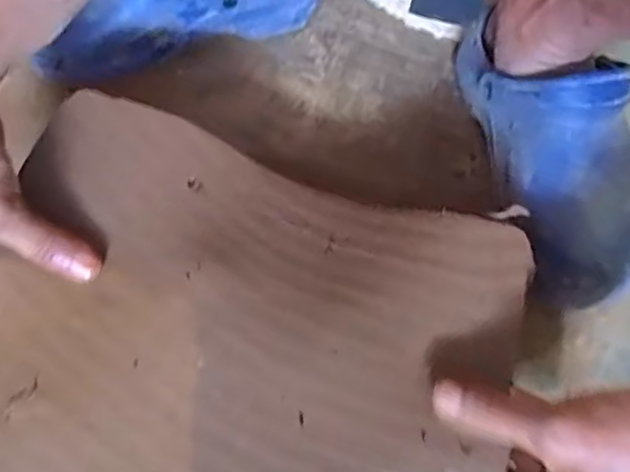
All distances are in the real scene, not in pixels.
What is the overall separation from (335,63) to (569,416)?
36.1 cm

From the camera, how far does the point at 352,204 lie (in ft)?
1.31

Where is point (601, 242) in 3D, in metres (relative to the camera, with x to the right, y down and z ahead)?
(0.189, 0.005, 0.397)

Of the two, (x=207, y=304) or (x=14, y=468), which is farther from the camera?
(x=207, y=304)

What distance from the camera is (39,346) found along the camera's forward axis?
0.32 m

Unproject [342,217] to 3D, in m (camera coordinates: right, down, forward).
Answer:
(0.017, -0.011, 0.393)

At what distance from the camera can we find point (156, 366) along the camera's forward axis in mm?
320

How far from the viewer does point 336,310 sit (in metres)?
0.35

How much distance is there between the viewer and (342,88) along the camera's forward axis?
20.42 inches

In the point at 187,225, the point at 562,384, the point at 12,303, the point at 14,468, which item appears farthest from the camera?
the point at 562,384

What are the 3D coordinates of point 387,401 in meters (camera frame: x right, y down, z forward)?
(0.039, 0.091, 0.321)

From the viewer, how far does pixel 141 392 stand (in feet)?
1.03

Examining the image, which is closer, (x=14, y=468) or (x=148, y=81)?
(x=14, y=468)

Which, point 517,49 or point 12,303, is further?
point 517,49

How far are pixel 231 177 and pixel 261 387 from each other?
139 mm

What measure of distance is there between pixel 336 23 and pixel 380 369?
348 mm

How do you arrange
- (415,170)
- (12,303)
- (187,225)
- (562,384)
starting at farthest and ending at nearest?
(415,170)
(562,384)
(187,225)
(12,303)

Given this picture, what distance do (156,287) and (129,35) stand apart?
0.25 metres

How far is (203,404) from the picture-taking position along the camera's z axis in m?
0.32

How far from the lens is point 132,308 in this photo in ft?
1.09

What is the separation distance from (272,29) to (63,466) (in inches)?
15.21

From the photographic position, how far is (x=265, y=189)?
0.39 metres

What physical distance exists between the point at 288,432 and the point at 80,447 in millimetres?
107
